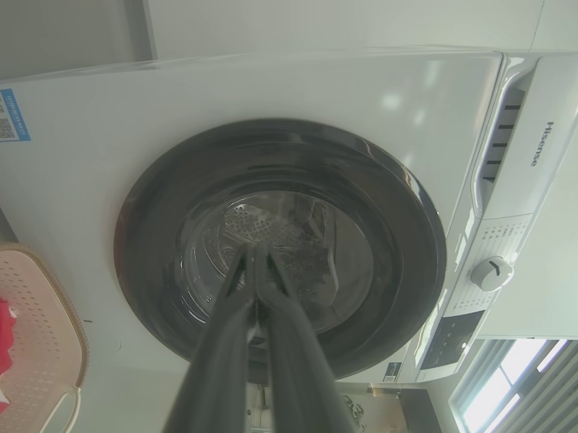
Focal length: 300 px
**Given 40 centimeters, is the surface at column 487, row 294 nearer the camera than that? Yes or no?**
No.

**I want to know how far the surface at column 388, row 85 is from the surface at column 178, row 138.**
They're about 25.1 centimeters apart.

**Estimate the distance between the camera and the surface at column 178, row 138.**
That's 36.5 centimeters.

